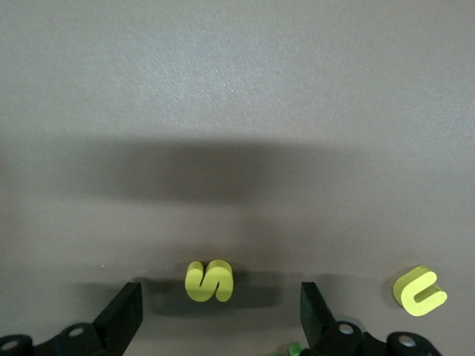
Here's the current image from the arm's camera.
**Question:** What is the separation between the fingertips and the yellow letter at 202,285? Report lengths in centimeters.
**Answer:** 2.3 cm.

